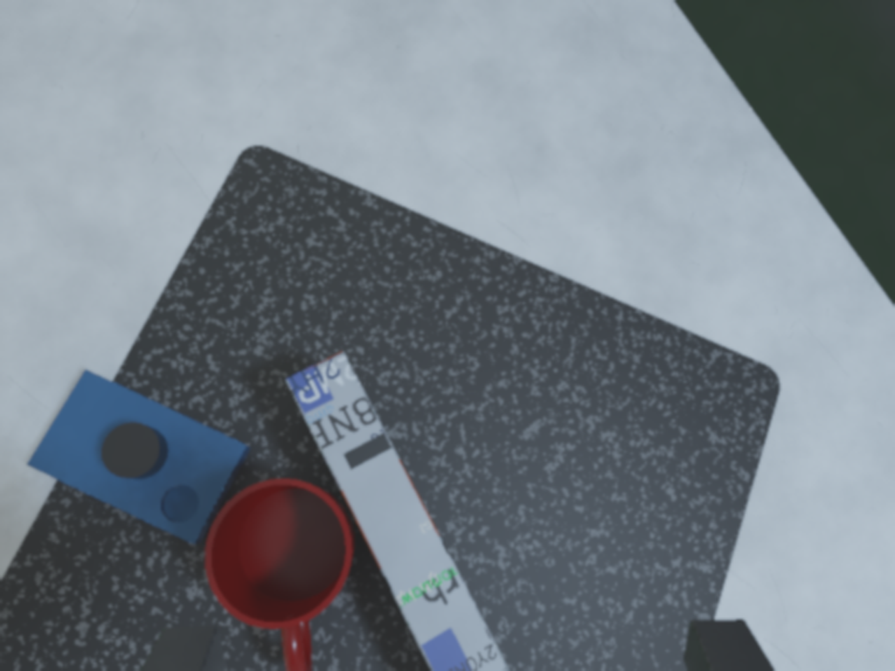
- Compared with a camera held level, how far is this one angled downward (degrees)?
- approximately 75°
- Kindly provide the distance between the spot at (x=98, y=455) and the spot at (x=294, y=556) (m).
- approximately 0.132 metres
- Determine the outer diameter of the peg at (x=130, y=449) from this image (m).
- approximately 0.032 metres
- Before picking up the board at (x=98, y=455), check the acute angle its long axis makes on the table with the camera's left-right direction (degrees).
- approximately 25°
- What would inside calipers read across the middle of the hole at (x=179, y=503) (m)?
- approximately 0.022 metres
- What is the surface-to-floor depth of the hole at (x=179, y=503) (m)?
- approximately 0.007 metres
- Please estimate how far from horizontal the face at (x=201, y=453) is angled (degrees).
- approximately 0°
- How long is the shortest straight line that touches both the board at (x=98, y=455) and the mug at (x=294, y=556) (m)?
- approximately 0.016 metres
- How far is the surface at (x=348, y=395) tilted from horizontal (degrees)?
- approximately 0°
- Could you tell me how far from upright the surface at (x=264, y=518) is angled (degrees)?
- approximately 90°
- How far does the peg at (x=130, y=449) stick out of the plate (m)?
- approximately 0.019 metres
